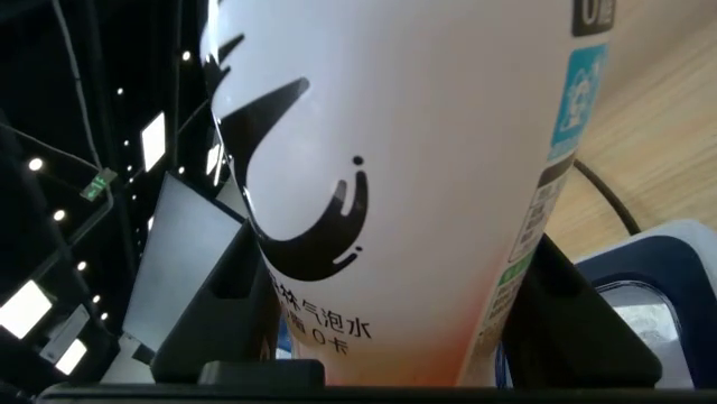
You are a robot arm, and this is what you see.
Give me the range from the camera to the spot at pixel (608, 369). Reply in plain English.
From the lens, the spot at pixel (608, 369) is about 2.5 inches away.

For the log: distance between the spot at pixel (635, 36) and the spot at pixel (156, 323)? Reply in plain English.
In the real scene, the spot at pixel (635, 36) and the spot at pixel (156, 323) are separated by 35.9 inches, point to point.

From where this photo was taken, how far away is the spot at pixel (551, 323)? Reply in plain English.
From the viewpoint of this photo, the spot at pixel (551, 323) is 2.9 inches away.

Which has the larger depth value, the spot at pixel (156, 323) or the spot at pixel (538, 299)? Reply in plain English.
Measured from the camera, the farther of the spot at pixel (156, 323) and the spot at pixel (538, 299) is the spot at pixel (156, 323).

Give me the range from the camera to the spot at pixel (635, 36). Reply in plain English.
The z-distance from the camera to the spot at pixel (635, 36) is 10.9 inches.

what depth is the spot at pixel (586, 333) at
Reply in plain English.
The spot at pixel (586, 333) appears at a camera distance of 2.8 inches.

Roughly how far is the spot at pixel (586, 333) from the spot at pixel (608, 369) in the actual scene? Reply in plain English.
The direct distance between the spot at pixel (586, 333) and the spot at pixel (608, 369) works out to 0.3 inches.

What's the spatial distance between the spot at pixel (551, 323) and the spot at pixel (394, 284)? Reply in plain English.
The 3D distance between the spot at pixel (551, 323) and the spot at pixel (394, 284) comes to 1.4 inches.

